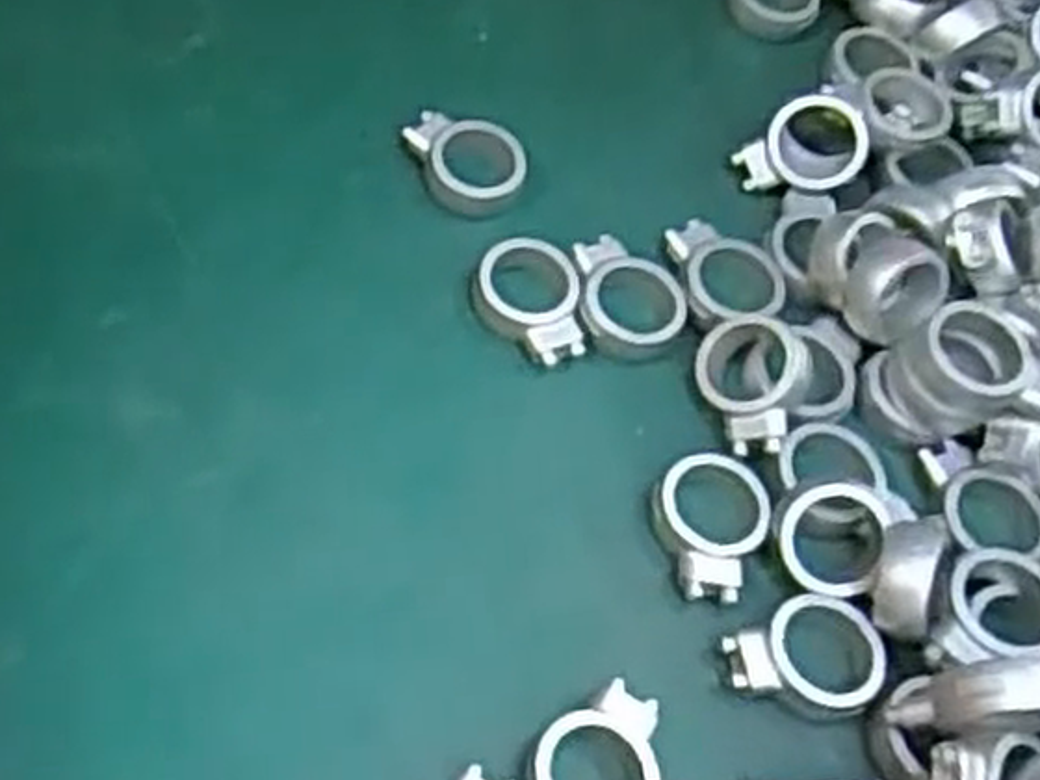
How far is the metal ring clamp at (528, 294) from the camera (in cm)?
35.8
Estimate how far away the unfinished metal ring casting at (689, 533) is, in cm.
32.6
